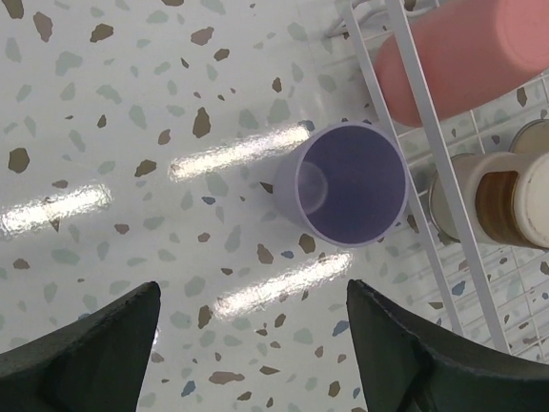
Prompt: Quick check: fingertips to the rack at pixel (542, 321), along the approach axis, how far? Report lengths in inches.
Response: 4 in

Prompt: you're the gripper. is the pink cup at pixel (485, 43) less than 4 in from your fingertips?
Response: No

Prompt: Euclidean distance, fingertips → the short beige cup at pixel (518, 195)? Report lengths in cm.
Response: 19 cm

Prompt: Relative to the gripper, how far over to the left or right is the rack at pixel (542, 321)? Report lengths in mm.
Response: Right by 311 mm

